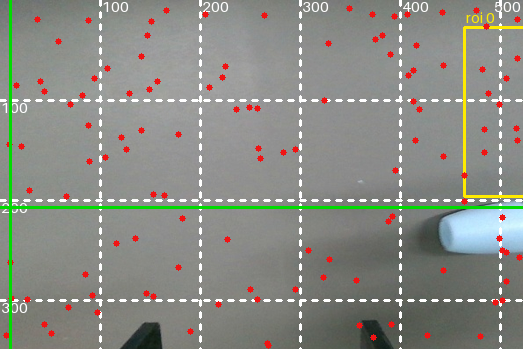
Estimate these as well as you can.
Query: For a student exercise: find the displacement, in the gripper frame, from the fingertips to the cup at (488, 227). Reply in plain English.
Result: Travel 30.1 centimeters to the right, 1.6 centimeters up and 32.1 centimeters forward.
